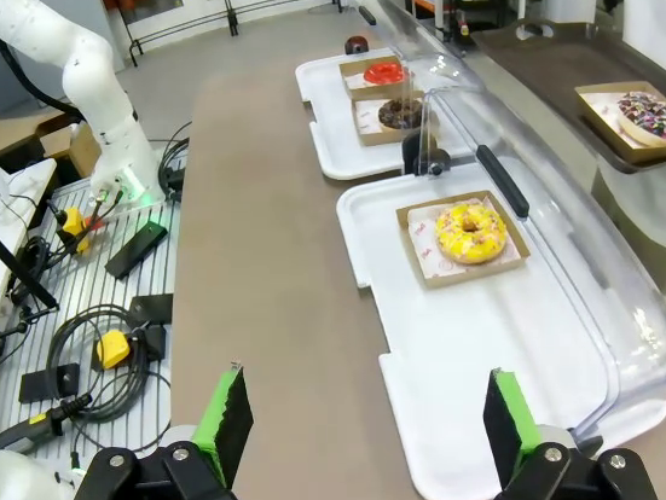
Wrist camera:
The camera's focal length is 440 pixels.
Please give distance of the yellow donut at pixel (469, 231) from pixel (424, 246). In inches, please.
approx. 2.5 in
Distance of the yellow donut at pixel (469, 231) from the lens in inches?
approx. 22.2 in
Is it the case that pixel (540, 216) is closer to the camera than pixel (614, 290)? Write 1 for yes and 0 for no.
0
